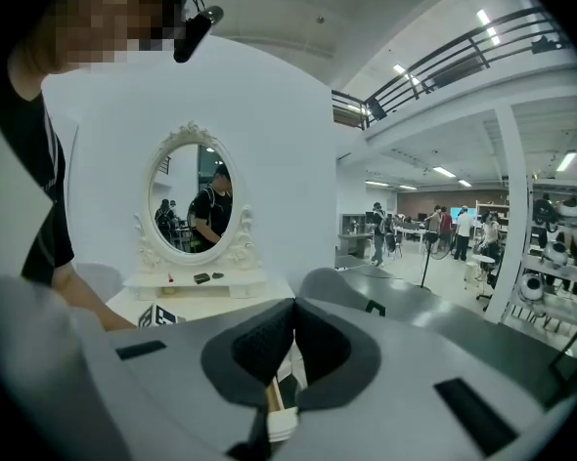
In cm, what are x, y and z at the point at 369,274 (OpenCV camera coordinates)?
(156.5, 87.8, 259.4)

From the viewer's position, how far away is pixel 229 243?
0.718 metres

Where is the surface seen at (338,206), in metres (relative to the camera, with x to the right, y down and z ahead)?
(1.479, -0.704, 4.157)

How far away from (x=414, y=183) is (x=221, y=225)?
6604mm

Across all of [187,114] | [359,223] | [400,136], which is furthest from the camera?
[359,223]

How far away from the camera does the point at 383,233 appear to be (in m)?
3.227

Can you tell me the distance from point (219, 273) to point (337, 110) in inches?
139.89

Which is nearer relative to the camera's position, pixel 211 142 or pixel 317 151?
pixel 211 142

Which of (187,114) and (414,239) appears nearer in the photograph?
(187,114)

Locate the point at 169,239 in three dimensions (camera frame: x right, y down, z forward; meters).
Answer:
(-0.634, 0.053, 0.671)

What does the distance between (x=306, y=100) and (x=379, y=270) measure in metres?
3.246

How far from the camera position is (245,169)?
0.698m

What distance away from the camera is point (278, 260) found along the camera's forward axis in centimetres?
82.0

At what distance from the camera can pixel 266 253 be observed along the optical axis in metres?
0.793

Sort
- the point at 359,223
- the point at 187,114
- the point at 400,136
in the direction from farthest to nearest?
the point at 359,223 > the point at 400,136 > the point at 187,114

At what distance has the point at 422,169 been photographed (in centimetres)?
325.6

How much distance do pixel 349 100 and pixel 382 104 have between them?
0.756 meters

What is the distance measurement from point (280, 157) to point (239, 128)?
26.8cm

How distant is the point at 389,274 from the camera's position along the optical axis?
8.254ft

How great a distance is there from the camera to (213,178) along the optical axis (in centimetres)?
68.7

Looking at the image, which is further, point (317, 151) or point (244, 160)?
point (317, 151)

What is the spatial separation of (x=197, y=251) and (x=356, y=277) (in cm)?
261.4

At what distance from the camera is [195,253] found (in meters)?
0.712
